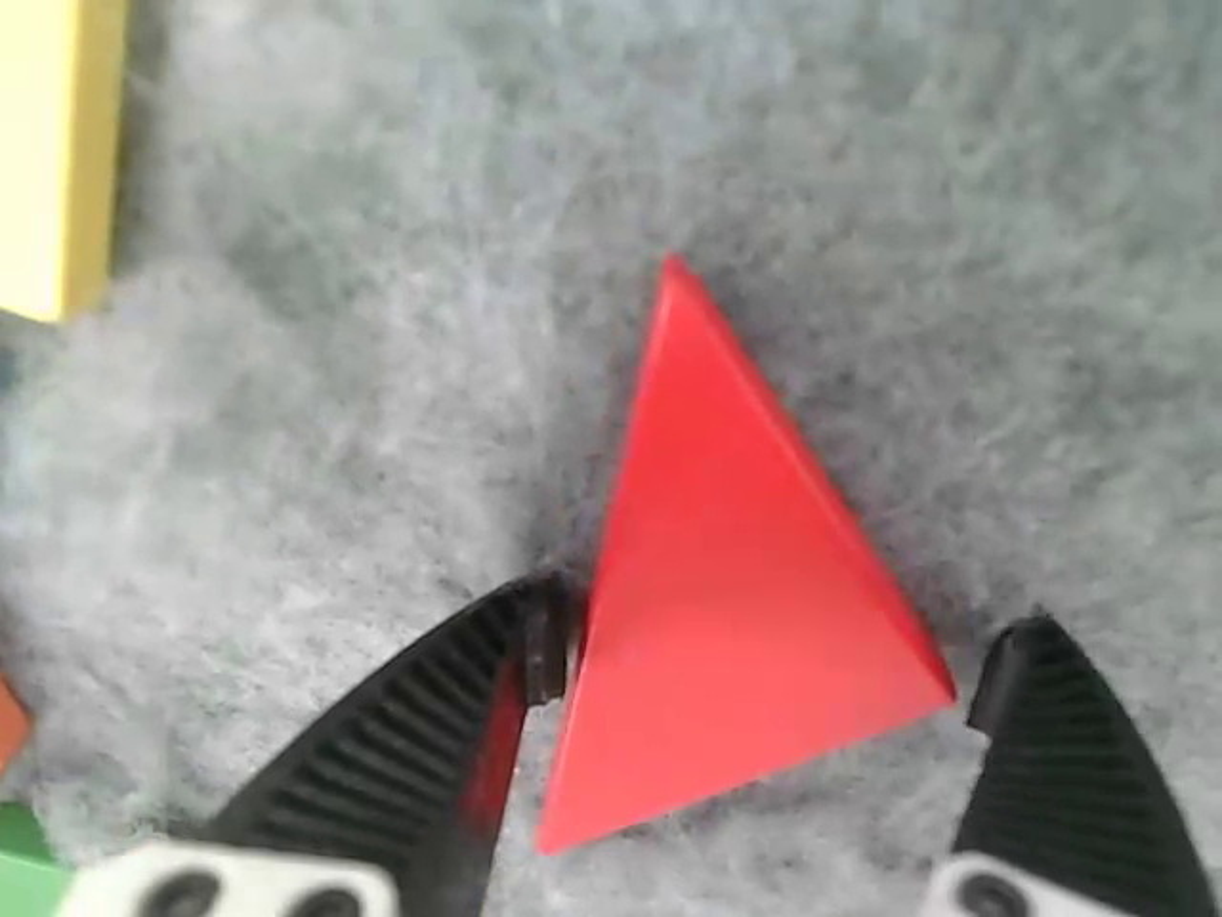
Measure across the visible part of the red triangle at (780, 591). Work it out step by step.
True span ≈ 4.1 cm
Endpoints: (602, 553), (919, 622)
Span in pixels = sqrt((919 - 602)^2 + (622 - 553)^2) = 324 px
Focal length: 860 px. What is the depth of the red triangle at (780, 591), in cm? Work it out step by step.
Distance = focal length * true span / span in pixels = 860 * 4.1 / 324 = 10.9 cm
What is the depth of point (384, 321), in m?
0.095
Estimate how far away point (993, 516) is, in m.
0.104
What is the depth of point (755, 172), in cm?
8.5
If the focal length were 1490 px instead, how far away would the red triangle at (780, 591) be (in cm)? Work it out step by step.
Distance = focal length * true span / span in pixels = 1490 * 4.1 / 324 = 18.9 cm
